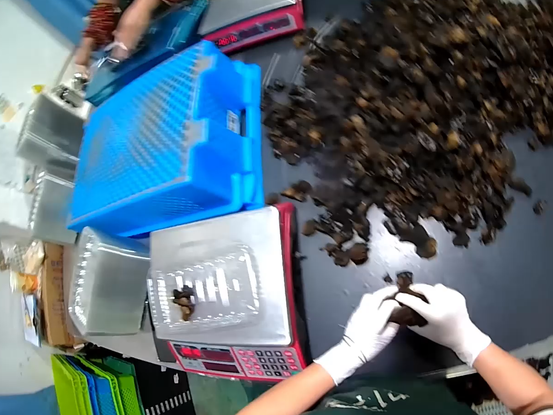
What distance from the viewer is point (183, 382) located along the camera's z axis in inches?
51.63

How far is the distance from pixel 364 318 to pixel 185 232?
1.134 feet

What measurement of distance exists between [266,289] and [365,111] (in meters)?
0.344

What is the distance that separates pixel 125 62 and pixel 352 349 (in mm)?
1006

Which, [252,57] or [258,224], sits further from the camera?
[252,57]

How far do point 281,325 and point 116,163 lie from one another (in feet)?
1.630

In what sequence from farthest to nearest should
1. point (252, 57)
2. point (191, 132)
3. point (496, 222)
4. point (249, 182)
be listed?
point (252, 57)
point (249, 182)
point (191, 132)
point (496, 222)

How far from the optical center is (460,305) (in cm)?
33.7

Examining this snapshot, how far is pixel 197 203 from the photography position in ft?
1.865

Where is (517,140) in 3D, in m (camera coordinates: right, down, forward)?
(0.450, -0.134, 0.381)

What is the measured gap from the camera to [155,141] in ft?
1.724

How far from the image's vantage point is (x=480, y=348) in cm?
30.0

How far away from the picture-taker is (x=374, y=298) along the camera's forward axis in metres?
0.405

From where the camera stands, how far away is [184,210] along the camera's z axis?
23.04 inches

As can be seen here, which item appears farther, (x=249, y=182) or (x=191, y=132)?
(x=249, y=182)

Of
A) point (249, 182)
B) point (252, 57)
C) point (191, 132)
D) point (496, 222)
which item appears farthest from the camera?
point (252, 57)

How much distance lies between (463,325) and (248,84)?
2.175 ft

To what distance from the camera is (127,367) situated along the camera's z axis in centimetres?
106.2

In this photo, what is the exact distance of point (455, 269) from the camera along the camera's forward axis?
1.315ft

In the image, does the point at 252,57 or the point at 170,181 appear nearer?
the point at 170,181

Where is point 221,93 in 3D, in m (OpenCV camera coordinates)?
(-0.129, -0.249, 0.583)

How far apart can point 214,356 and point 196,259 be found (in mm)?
186

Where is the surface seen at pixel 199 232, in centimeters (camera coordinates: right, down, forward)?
(-14.0, 4.4, 49.6)
